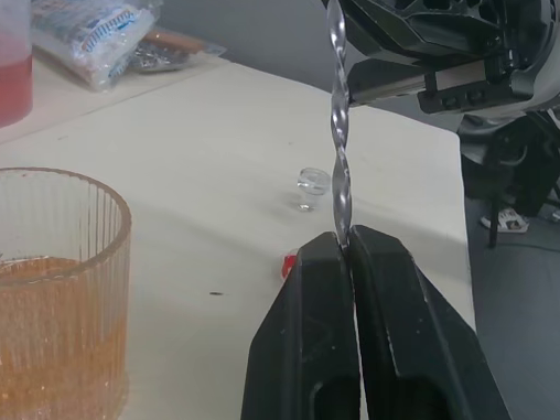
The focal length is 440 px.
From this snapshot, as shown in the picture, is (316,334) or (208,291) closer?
(316,334)

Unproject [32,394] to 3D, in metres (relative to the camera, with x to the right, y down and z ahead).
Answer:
(-0.086, 0.064, 0.156)

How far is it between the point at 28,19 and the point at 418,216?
38.9 centimetres

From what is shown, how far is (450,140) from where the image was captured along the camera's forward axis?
61.9cm

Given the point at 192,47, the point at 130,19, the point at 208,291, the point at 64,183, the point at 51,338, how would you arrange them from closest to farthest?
1. the point at 51,338
2. the point at 64,183
3. the point at 208,291
4. the point at 130,19
5. the point at 192,47

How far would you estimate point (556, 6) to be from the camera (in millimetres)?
170

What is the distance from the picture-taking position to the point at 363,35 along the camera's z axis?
0.134 meters

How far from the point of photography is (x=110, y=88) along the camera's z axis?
49.7 cm

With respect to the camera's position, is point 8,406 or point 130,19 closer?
point 8,406

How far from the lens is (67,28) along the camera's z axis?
504 mm

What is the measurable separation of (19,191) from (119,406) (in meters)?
0.104

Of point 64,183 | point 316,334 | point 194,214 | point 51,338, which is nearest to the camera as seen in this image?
point 316,334

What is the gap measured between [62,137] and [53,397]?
0.299 metres

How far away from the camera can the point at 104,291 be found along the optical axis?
154mm

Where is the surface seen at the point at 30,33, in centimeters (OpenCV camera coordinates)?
(-22.1, -15.6, 39.0)

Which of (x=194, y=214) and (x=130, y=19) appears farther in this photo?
(x=130, y=19)

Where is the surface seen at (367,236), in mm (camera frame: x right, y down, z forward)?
(17, 5, 83)

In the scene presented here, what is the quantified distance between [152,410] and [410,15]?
0.194 meters

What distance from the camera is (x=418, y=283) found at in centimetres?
7.0

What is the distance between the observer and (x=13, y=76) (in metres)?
0.375

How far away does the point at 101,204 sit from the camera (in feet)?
0.593

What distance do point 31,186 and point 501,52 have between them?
0.191m

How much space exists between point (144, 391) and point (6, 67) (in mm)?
303
